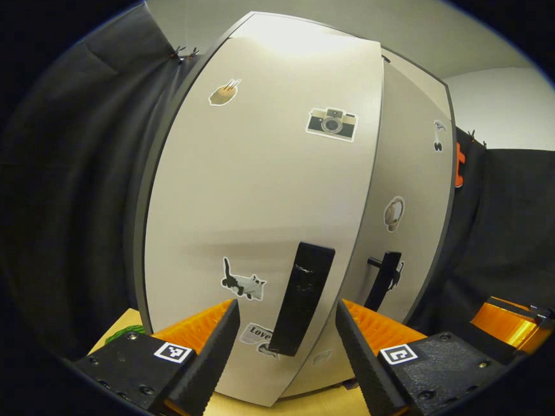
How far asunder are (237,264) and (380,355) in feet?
0.441

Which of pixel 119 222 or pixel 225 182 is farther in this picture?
pixel 119 222

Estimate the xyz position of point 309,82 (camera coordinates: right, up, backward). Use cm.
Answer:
(2.7, 13.2, -15.5)

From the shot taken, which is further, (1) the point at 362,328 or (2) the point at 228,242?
(2) the point at 228,242

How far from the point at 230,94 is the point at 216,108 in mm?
21

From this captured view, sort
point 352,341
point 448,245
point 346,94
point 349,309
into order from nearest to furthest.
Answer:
point 352,341 < point 349,309 < point 346,94 < point 448,245

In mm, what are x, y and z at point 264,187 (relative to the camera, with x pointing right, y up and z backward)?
(-10, 18, -161)

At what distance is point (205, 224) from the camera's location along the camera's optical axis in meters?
0.170

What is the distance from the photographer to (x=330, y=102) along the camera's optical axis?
152 millimetres

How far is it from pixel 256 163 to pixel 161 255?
140mm

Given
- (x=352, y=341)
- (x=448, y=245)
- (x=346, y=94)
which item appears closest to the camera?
(x=352, y=341)

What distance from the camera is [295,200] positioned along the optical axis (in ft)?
0.516

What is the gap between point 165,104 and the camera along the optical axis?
654 mm

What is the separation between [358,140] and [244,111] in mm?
104

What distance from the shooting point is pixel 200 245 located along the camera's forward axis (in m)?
0.171

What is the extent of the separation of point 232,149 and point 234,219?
0.067m

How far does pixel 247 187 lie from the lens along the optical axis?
16.3 centimetres

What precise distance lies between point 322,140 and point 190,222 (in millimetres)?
138

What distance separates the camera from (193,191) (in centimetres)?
17.1

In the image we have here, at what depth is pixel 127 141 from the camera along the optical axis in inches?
21.96

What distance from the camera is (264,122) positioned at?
16.0cm

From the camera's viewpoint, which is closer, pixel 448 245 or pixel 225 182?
pixel 225 182

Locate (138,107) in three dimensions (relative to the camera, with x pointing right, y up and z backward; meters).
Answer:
(-0.543, 0.439, -0.557)
